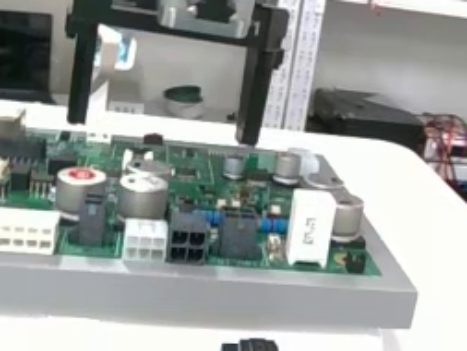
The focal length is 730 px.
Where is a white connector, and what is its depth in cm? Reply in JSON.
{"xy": [143, 239], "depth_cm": 24.4}
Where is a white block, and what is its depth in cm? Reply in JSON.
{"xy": [311, 218], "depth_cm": 24.5}
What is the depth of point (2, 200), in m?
0.28
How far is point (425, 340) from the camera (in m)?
0.52
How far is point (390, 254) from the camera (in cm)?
28.2
